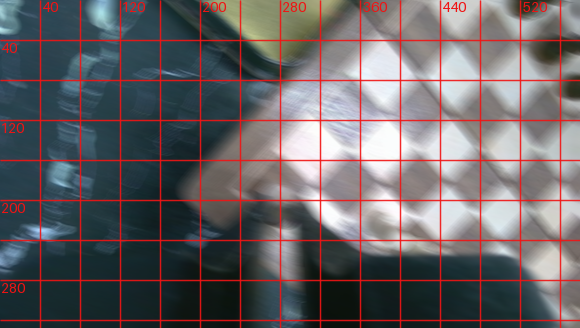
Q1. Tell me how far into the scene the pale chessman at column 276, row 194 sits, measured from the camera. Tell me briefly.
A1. Measured from the camera, the pale chessman at column 276, row 194 is 16.1cm away.

